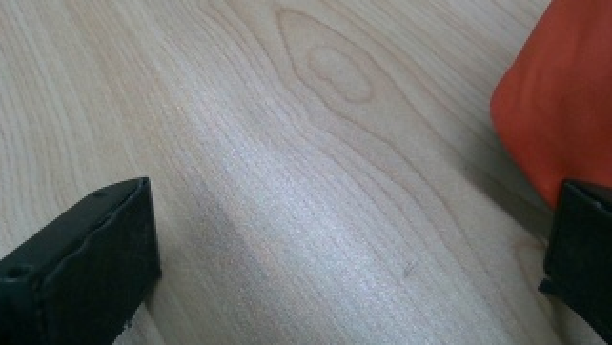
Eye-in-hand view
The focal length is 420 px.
1. farther from camera: the point at (x=471, y=340) than the point at (x=334, y=63)?
no
2. What's the camera's distance to the point at (x=403, y=113)? Measure in inches. Tell me briefly.
Somewhere near 4.6 in.
3. distance camera the point at (x=277, y=189)
Measure in inches. Tell me briefly.
Somewhere near 4.2 in.
4. how far apart the point at (x=403, y=113) and the point at (x=277, y=189)
Measure in inches. Tell me briefly.
I'd say 1.6 in.
5. Not the pixel distance, the real one: how far is the point at (x=334, y=63) from the point at (x=306, y=35)? Measure in inches. Tell me briefly.
roughly 0.6 in
6. I need to know if the point at (x=298, y=39) is closer than 3 in to the camera.
no
